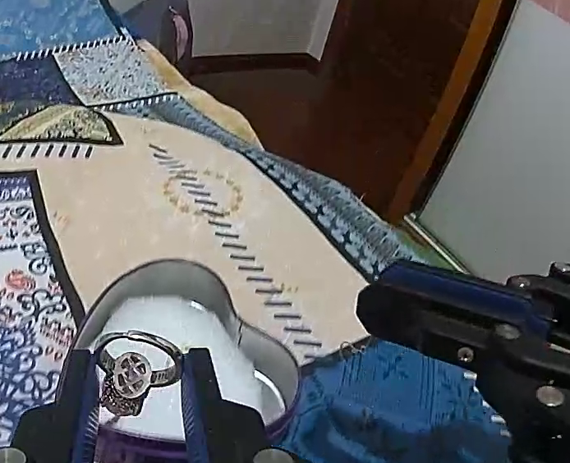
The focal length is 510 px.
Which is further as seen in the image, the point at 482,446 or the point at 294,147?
the point at 294,147

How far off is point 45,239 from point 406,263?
20.9 cm

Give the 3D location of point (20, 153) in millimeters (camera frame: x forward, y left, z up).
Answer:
(301, 174, 54)

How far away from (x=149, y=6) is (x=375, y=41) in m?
0.988

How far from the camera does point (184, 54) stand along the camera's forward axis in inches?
57.10

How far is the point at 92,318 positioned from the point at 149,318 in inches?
1.16

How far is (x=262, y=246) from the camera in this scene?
1.024 ft

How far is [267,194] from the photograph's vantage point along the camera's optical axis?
1.169 feet

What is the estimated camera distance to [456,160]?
1.246 m

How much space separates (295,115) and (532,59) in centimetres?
107.2

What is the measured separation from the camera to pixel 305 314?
27.6 centimetres

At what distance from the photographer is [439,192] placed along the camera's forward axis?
1.304 metres

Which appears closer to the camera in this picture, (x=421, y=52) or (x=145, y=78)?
(x=145, y=78)

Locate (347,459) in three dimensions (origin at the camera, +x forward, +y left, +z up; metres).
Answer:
(0.217, -0.034, -0.103)

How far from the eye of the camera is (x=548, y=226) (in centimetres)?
107.2

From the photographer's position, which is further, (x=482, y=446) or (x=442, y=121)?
(x=442, y=121)

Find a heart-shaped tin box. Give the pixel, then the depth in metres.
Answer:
(268, 366), 0.218 metres

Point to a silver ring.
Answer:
(136, 361)

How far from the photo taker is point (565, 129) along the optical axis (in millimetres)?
995
